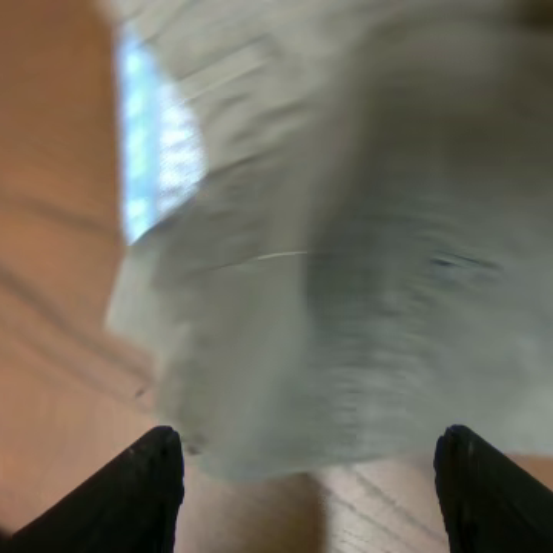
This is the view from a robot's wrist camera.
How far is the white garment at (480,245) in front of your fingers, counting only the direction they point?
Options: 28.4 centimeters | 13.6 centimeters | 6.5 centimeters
13.6 centimeters
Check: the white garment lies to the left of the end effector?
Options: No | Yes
No
